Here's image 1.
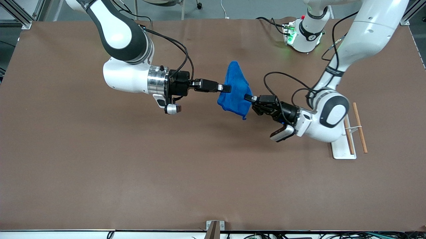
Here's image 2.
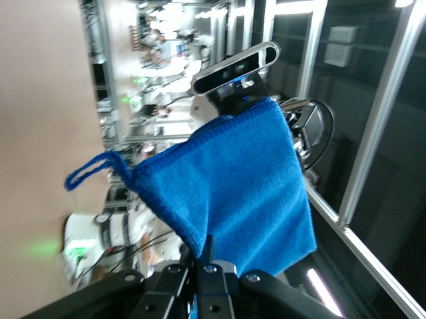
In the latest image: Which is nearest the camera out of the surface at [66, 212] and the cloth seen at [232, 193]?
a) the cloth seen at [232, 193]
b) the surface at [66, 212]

a

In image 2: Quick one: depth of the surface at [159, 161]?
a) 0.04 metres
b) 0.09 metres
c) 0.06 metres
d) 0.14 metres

d

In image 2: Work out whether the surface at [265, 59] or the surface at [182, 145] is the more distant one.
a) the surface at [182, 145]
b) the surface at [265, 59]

b

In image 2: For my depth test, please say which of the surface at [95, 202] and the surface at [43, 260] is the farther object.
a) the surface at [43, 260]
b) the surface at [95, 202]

b

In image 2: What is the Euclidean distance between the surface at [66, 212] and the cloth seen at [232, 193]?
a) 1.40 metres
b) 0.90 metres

b

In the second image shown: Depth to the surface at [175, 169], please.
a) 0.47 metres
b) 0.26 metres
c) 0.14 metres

c

